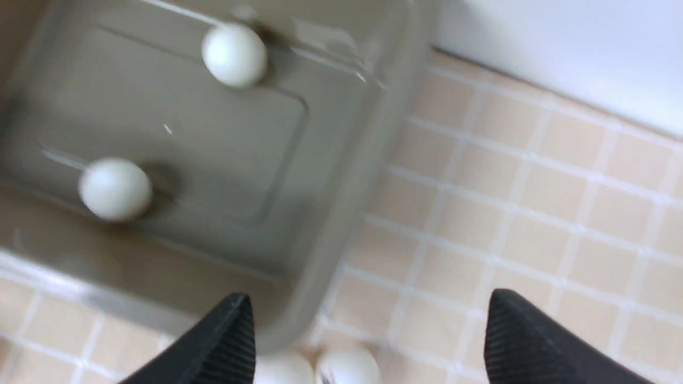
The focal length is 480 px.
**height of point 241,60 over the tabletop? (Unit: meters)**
About 0.036 metres.

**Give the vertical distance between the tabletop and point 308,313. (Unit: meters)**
About 0.091 metres.

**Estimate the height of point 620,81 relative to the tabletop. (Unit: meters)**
About 0.031 metres.

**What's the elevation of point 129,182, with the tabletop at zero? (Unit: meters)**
About 0.040 metres.

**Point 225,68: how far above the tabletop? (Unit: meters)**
About 0.031 metres.

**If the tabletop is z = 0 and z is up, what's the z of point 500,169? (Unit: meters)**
About 0.000 metres.

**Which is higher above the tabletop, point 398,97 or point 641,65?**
Point 398,97.

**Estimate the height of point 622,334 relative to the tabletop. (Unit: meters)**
About 0.000 metres.

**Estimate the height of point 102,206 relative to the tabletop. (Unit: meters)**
About 0.042 metres.

